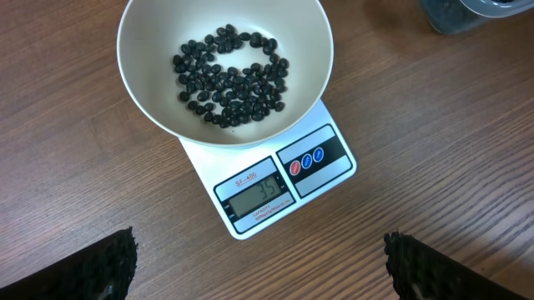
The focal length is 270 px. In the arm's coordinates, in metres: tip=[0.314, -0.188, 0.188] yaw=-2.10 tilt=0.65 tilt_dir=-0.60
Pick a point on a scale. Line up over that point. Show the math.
Scale: at (275, 187)
Where the gripper would land: (256, 217)
Offset right in the picture ≈ 0.020 m
Offset up in the picture ≈ 0.030 m
Picture right, in the arm's axes = (cos(yaw), sin(yaw)) = (cos(-2.10), sin(-2.10)) = (-0.505, -0.863)
Picture up, in the arm's axes = (-sin(yaw), cos(yaw)) = (0.863, -0.505)
Move = offset right × picture right + offset up × picture up = 0.020 × (-0.505, -0.863) + 0.030 × (0.863, -0.505) = (0.016, -0.032) m
New position = tip + move = (0.314, -0.188) + (0.016, -0.032) = (0.330, -0.220) m
Distance to move = √(0.016² + (-0.032)²) = 0.036 m
Lined up to begin with (within 0.02 m)? 0.036 ≥ 0.02, so no
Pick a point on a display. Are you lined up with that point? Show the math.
Display: at (260, 193)
Where the gripper would land: (256, 217)
Offset right in the picture ≈ 0.004 m
Offset up in the picture ≈ 0.024 m
Picture right, in the arm's axes = (cos(yaw), sin(yaw)) = (cos(-2.10), sin(-2.10)) = (-0.505, -0.863)
Picture up, in the arm's axes = (-sin(yaw), cos(yaw)) = (0.863, -0.505)
Move = offset right × picture right + offset up × picture up = 0.004 × (-0.505, -0.863) + 0.024 × (0.863, -0.505) = (0.019, -0.016) m
New position = tip + move = (0.314, -0.188) + (0.019, -0.016) = (0.333, -0.204) m
Distance to move = √(0.019² + (-0.016)²) = 0.025 m
Lined up (within 0.02 m)? 0.025 ≥ 0.02, so no
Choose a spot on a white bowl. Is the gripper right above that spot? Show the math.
White bowl: at (151, 75)
Where the gripper would land: (256, 217)
Offset right in the picture ≈ -0.097 m
Offset up in the picture ≈ 0.126 m
Picture right, in the arm's axes = (cos(yaw), sin(yaw)) = (cos(-2.10), sin(-2.10)) = (-0.505, -0.863)
Picture up, in the arm's axes = (-sin(yaw), cos(yaw)) = (0.863, -0.505)
Move = offset right × picture right + offset up × picture up = -0.097 × (-0.505, -0.863) + 0.126 × (0.863, -0.505) = (0.158, 0.020) m
New position = tip + move = (0.314, -0.188) + (0.158, 0.020) = (0.472, -0.168) m
Distance to move = √(0.158² + 0.020²) = 0.159 m
Lined up (within 0.02 m)? 0.159 ≥ 0.02, so no
